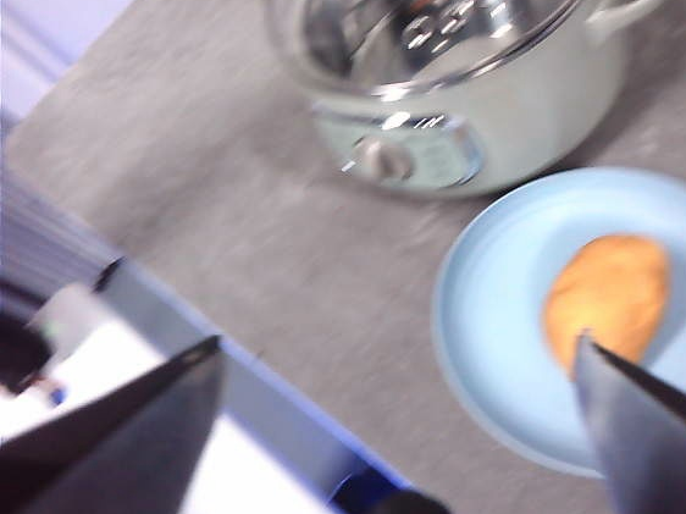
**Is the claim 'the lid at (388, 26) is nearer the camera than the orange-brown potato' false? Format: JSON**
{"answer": "yes"}

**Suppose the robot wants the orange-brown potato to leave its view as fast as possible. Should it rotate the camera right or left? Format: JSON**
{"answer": "left"}

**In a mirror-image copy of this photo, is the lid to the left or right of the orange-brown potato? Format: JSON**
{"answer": "right"}

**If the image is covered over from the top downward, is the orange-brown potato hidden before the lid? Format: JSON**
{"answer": "no"}

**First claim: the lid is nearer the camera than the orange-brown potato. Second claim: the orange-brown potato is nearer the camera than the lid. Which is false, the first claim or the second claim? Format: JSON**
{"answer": "the first claim"}

